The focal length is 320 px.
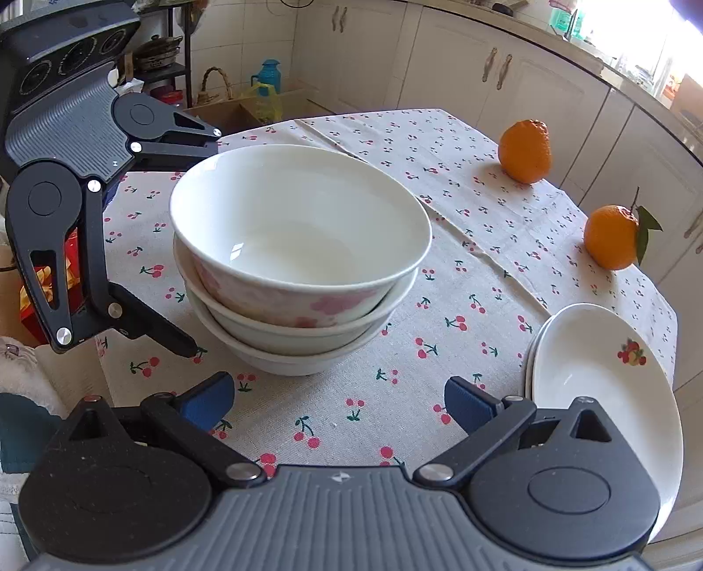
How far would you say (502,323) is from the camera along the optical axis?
9.02 inches

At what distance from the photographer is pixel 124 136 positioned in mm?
136

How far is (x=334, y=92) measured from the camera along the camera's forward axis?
56.88 inches

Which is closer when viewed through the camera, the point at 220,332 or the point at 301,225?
the point at 220,332

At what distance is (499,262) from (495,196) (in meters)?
0.13

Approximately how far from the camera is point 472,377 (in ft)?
0.65

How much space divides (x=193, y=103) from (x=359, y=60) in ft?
2.55

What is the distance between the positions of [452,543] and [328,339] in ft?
0.31

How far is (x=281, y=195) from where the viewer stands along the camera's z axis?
0.17 metres

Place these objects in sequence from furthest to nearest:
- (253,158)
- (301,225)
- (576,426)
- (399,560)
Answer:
(301,225) → (253,158) → (576,426) → (399,560)

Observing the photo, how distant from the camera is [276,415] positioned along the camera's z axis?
0.534 feet

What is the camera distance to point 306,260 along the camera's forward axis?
0.17 meters

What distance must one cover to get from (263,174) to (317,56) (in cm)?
174.1

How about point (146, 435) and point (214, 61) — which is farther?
point (214, 61)

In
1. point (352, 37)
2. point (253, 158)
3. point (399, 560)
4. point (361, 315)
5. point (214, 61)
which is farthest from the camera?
point (214, 61)

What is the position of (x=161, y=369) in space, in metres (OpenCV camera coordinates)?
(-0.102, 0.039, 0.166)

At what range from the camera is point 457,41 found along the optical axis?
0.84 metres

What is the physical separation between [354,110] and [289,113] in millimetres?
378

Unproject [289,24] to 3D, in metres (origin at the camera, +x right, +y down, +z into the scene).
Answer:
(-0.280, -1.542, 1.320)

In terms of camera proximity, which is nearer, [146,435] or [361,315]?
[146,435]

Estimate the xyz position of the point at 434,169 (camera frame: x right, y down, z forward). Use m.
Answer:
(0.112, -0.156, 0.355)

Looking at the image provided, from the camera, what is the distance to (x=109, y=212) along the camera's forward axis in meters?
0.23

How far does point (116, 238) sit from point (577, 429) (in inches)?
11.86
